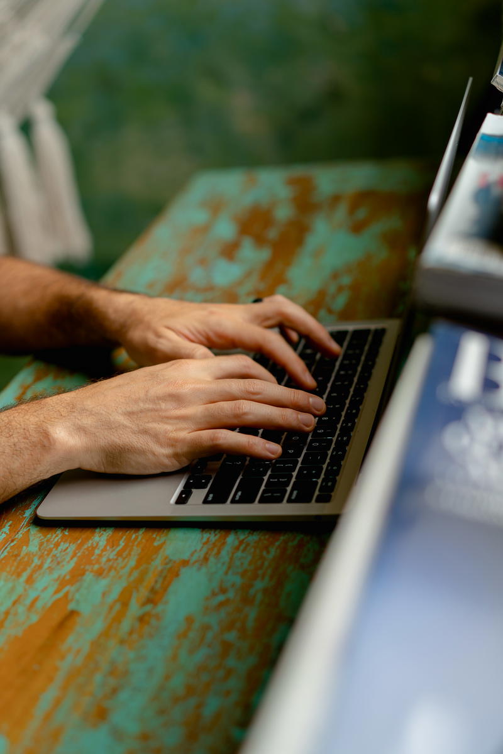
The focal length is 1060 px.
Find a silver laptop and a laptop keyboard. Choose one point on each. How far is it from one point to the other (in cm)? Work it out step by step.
Silver laptop: pixel (302, 455), depth ≈ 74.2 cm
Laptop keyboard: pixel (298, 449), depth ≈ 74.9 cm
Difference in the image plane ≈ 0.4 cm
Depth difference = 74.9 - 74.2 = 0.7 cm
Distance = sqrt(difference in the image plane^2 + depth difference^2) = sqrt(0.4^2 + 0.7^2) = 0.8 cm
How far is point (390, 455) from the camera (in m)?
0.564
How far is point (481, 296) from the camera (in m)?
0.592
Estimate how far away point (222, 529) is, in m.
0.720
